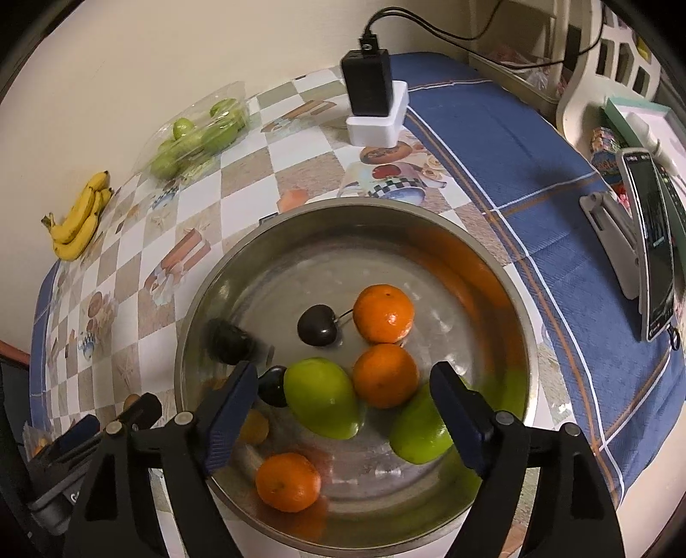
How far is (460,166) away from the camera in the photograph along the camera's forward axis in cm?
20.9

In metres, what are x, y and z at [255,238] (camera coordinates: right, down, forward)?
(-0.063, -0.042, 0.183)

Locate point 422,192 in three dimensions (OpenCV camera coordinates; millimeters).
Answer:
(69, -88, 206)

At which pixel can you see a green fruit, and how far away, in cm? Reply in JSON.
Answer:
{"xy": [322, 397], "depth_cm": 13.4}

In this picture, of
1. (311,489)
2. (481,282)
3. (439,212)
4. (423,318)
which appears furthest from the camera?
(439,212)

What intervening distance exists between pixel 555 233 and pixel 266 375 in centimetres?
25.6

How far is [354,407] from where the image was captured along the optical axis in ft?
0.453

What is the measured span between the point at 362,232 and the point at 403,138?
0.138 m

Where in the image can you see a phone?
(654, 245)

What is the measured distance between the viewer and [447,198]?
0.199m

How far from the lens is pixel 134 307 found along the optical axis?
23.7 centimetres

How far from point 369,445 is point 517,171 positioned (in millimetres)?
272

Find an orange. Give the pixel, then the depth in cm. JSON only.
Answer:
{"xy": [385, 376], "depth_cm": 13.3}

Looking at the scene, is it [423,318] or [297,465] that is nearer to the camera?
[297,465]

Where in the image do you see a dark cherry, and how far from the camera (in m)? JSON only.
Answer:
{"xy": [316, 325], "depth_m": 0.165}

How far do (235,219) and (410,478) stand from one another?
266mm

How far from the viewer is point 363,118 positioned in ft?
0.714

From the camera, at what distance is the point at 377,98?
192 mm

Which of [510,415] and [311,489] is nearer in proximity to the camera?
[510,415]

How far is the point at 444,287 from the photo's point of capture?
0.557 ft

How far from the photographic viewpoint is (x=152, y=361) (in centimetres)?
20.6
